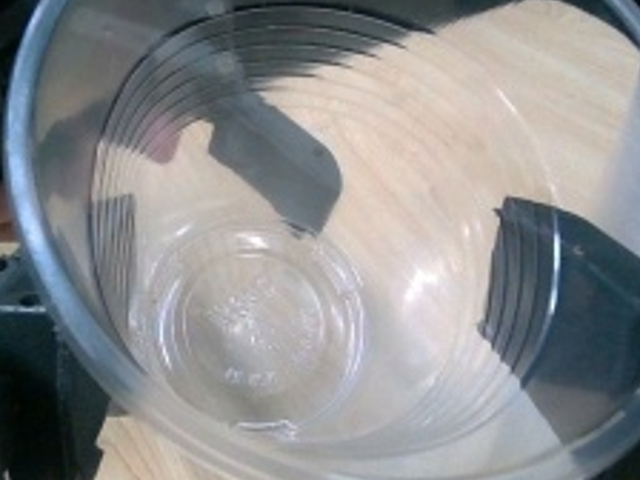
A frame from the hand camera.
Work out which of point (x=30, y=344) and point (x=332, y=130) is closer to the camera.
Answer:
Point (x=30, y=344) is nearer.
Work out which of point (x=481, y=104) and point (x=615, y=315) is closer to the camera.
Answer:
Point (x=615, y=315) is nearer.
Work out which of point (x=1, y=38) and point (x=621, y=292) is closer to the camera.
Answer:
Point (x=621, y=292) is nearer.
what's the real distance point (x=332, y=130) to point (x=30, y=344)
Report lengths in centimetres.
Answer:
It's about 9.0 centimetres.
